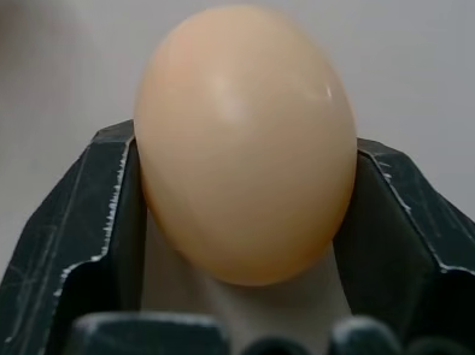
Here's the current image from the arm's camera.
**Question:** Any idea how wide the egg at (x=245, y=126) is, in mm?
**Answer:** 36 mm

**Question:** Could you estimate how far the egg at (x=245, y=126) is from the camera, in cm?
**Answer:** 7.2 cm

